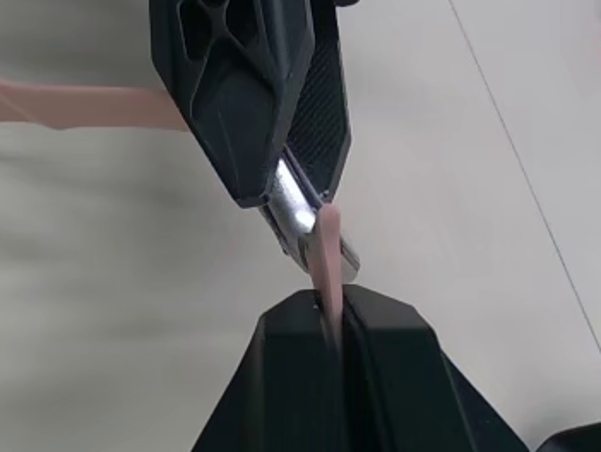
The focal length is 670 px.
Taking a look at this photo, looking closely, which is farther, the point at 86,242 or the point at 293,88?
the point at 86,242

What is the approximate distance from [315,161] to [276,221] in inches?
0.99

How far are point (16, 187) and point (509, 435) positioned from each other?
6.46 inches

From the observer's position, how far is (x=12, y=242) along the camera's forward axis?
184 mm

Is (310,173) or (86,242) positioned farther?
(86,242)

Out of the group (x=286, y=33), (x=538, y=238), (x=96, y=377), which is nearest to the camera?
(x=286, y=33)

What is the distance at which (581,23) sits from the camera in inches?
18.65

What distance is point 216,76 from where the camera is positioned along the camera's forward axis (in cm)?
10.7

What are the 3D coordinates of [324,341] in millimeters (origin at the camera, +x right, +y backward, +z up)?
(3, -75, -13)

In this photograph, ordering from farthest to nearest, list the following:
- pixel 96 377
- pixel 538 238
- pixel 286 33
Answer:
pixel 538 238 → pixel 96 377 → pixel 286 33

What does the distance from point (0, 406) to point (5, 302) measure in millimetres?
28

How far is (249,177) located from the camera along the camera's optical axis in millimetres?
106

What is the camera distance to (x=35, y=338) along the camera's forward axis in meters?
0.175

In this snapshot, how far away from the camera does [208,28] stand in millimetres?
111

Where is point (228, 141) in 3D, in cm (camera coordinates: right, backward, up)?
(-1.1, -10.7, 1.3)

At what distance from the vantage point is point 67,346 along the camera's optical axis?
179 millimetres

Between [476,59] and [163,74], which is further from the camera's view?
[476,59]

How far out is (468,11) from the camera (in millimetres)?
397

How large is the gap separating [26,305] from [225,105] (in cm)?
10.3

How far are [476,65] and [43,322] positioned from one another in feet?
0.918

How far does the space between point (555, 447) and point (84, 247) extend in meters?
0.186

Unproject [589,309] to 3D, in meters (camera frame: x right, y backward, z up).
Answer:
(0.136, -0.325, -0.040)

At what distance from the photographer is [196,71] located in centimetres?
10.8
